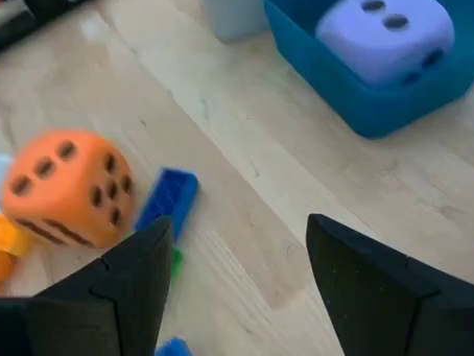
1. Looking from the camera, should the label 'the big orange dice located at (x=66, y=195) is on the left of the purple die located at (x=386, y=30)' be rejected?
No
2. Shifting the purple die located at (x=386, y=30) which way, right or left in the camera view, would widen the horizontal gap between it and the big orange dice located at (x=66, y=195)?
Right
